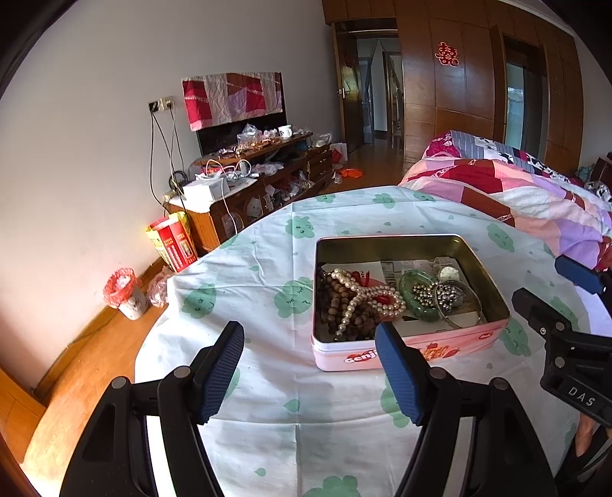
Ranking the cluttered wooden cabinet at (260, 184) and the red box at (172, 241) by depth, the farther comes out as the cluttered wooden cabinet.
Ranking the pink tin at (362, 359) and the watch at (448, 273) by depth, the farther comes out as the watch.
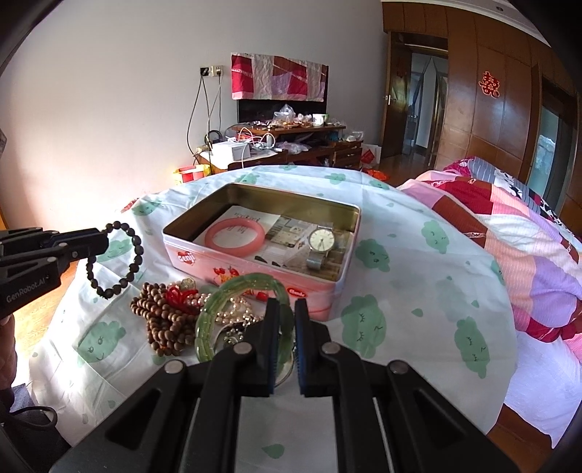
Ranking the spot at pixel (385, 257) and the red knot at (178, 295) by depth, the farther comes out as the spot at pixel (385, 257).
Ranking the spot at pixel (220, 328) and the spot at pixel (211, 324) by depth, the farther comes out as the spot at pixel (220, 328).
